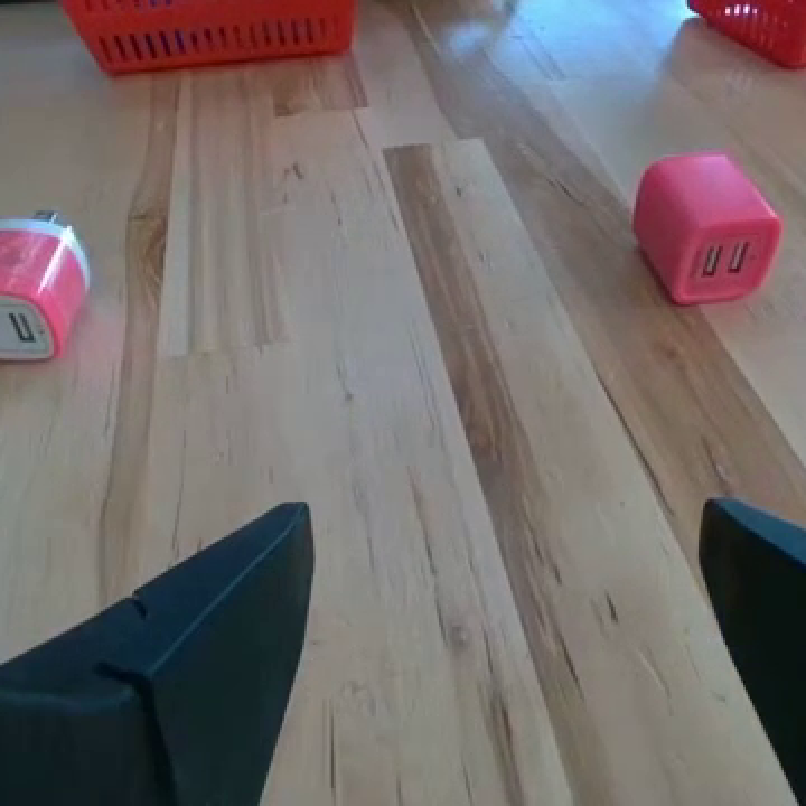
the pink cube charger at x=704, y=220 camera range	22.0 cm.
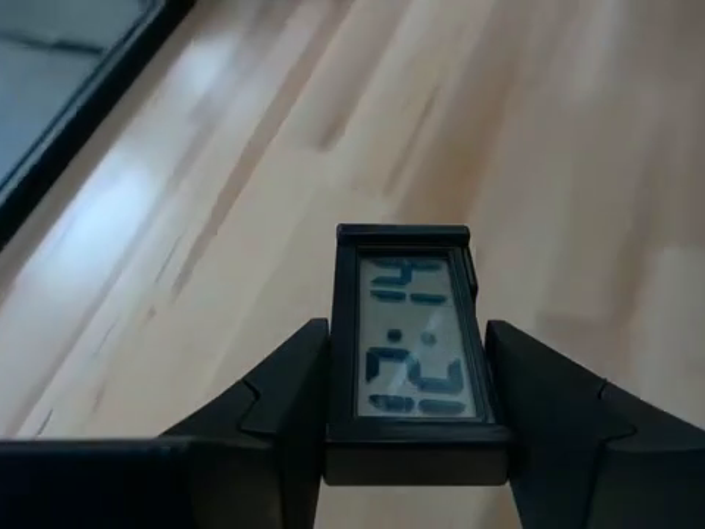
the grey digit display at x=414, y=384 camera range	9.1 cm.
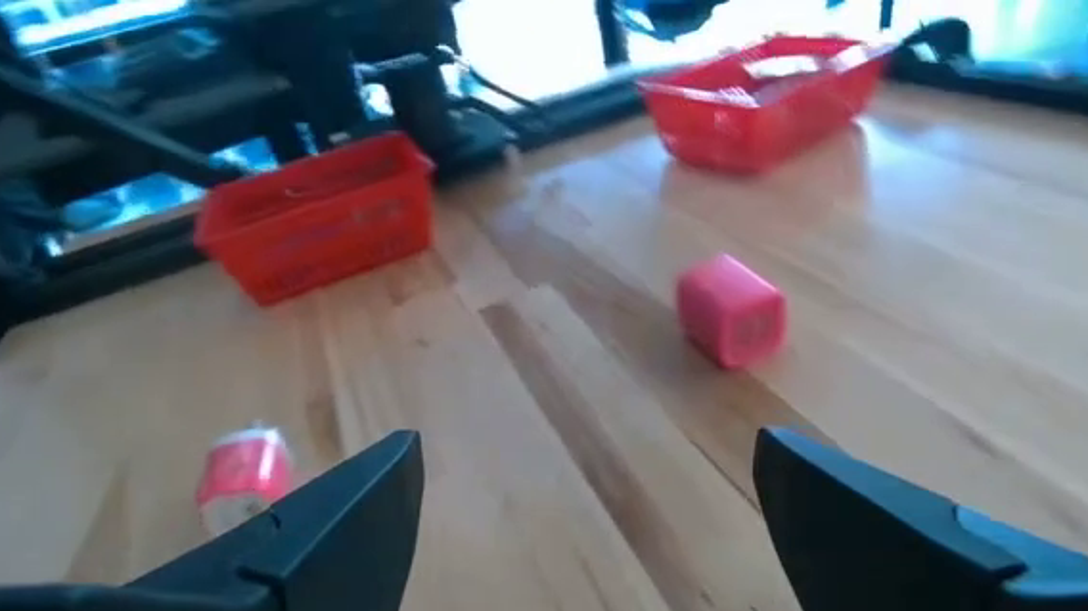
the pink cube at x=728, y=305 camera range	25.9 cm.
